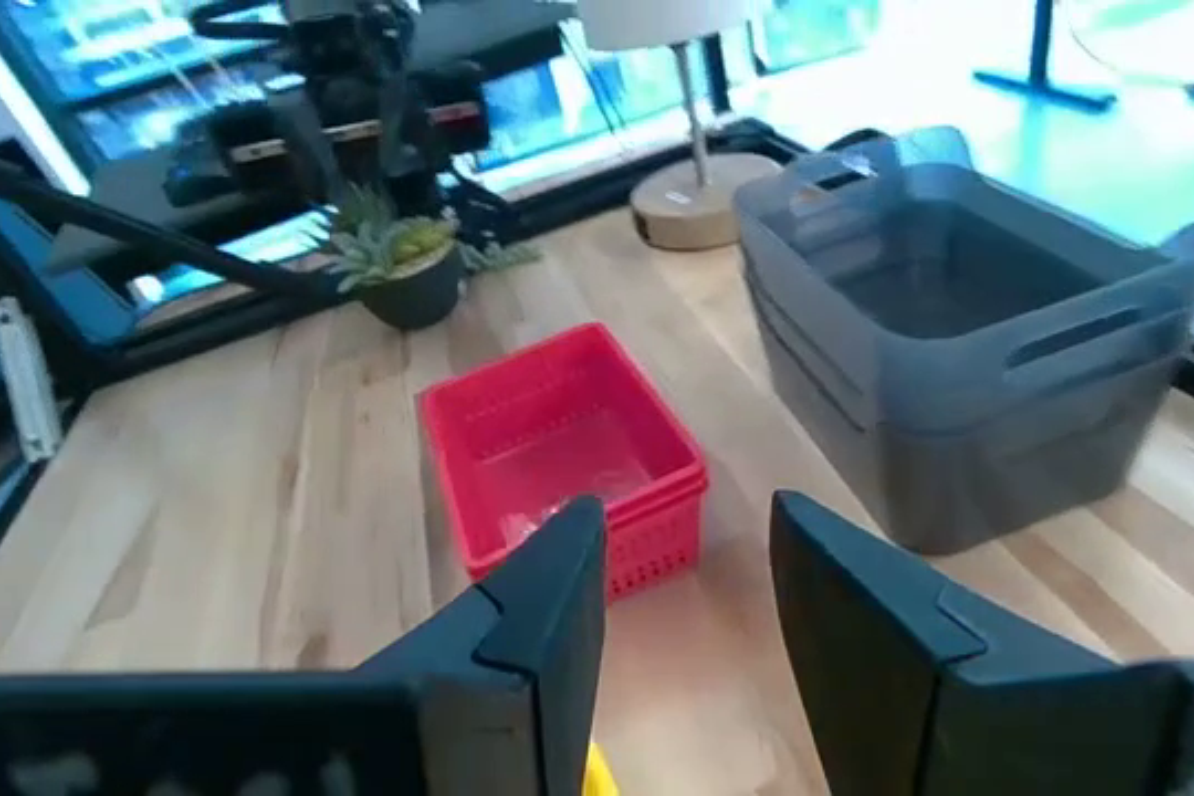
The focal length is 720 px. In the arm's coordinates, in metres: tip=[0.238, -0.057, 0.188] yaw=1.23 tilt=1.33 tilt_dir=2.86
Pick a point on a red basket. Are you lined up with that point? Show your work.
Red basket: pixel (556, 430)
Spot straight below the gripper: below the picture
Error right in the picture ~ -0.096 m
Error up in the picture ~ 0.285 m
Picture right, in the arm's axes = (cos(yaw), sin(yaw)) = (cos(1.23), sin(1.23)) = (0.334, 0.942)
Picture up, in the arm's axes = (-sin(yaw), cos(yaw)) = (-0.942, 0.334)
Move = error right * picture right + error up * picture up = -0.096 * (0.334, 0.942) + 0.285 * (-0.942, 0.334) = (-0.301, 0.005) m
Goal = tip + move = (0.238, -0.057) + (-0.301, 0.005) = (-0.063, -0.052) m
Length of the move = sqrt((-0.301)**2 + 0.005**2) = 0.301 m
Lined up (within 0.02 m)? 0.301 >= 0.02, so no
